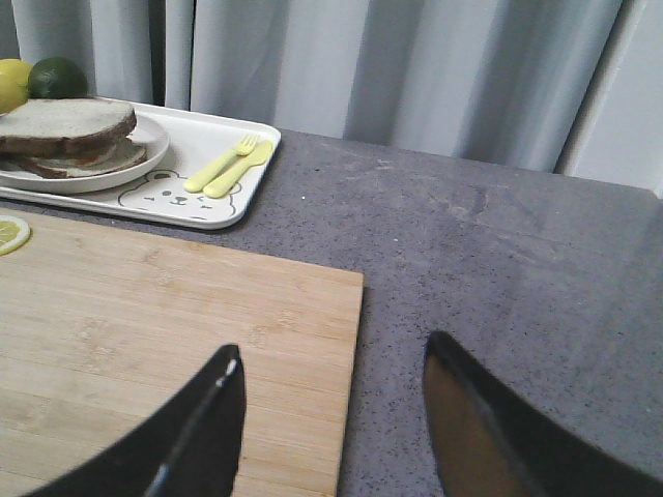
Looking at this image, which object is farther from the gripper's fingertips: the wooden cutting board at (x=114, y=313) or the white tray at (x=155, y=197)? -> the white tray
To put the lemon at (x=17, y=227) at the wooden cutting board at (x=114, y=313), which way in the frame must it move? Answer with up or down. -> down
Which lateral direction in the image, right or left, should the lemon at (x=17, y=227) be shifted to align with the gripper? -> right
